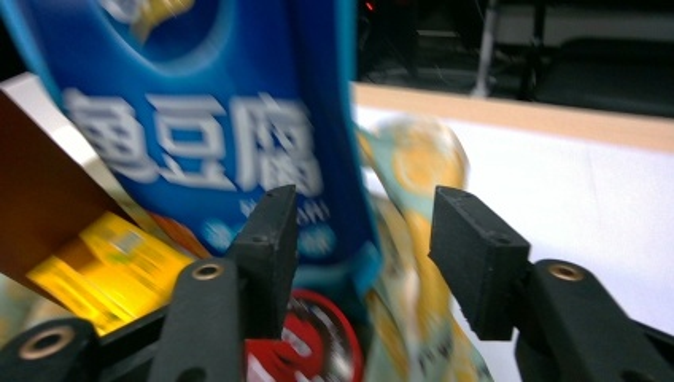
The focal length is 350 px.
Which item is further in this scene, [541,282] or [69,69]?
[69,69]

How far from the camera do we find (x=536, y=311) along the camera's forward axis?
0.064 meters

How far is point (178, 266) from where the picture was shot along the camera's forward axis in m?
0.134

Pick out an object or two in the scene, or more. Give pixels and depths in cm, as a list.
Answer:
- pouch (197, 120): 13.8 cm

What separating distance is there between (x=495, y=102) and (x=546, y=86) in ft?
1.772

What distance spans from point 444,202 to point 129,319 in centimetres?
11.3

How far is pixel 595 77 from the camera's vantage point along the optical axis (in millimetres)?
819

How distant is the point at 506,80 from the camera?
1675 millimetres

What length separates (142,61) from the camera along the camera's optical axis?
132 mm

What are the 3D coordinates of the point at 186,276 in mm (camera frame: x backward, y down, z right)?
(-65, 16, -28)

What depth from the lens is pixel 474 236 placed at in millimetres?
76

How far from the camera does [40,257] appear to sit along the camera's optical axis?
148mm

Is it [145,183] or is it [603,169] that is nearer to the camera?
[145,183]

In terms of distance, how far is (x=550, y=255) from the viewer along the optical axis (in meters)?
0.237

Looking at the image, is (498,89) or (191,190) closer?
(191,190)

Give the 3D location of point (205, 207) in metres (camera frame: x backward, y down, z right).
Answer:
(-0.155, 0.008, -0.059)

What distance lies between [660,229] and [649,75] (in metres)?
0.786

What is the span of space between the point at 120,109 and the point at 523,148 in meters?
0.320
